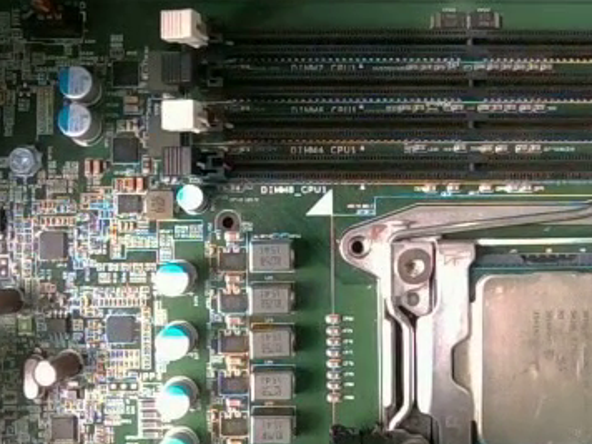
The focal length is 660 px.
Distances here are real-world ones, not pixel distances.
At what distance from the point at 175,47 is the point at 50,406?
0.313ft

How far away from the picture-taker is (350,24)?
0.551ft

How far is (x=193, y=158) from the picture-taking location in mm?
149

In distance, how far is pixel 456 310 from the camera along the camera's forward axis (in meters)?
0.158

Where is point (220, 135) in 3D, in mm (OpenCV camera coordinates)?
(-18, -21, 162)

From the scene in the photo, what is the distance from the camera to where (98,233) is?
0.550 ft

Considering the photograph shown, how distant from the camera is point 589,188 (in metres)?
0.164

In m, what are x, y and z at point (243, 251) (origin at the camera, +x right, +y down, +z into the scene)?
(-0.013, 0.008, 0.166)

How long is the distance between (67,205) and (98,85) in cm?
3.1

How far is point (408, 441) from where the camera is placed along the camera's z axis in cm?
15.9

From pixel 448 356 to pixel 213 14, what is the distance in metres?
0.103

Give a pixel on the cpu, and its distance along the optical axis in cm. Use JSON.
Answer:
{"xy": [554, 363], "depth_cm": 15.7}

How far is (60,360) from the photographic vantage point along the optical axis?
0.160m

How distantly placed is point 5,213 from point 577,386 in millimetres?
148

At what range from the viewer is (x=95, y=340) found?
16.7cm
